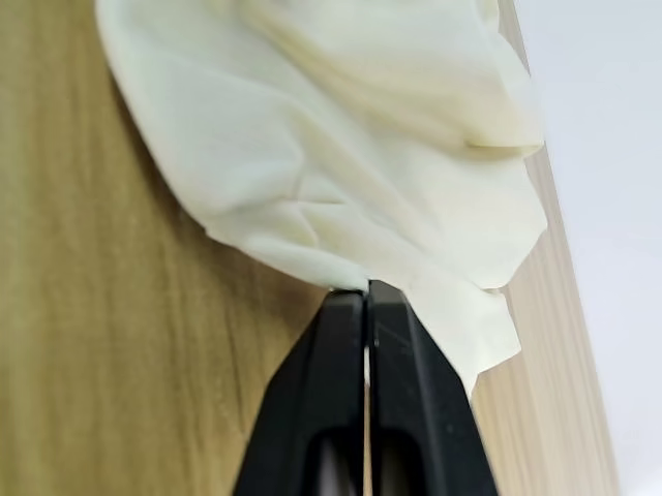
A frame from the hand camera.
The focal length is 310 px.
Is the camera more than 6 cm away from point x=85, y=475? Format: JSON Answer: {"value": true}
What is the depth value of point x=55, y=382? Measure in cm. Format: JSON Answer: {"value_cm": 7.5}
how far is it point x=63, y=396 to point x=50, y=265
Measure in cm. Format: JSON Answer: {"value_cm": 3.2}
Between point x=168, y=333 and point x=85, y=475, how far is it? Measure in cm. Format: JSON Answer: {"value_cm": 4.0}
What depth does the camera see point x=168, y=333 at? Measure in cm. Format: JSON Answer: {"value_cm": 8.1}
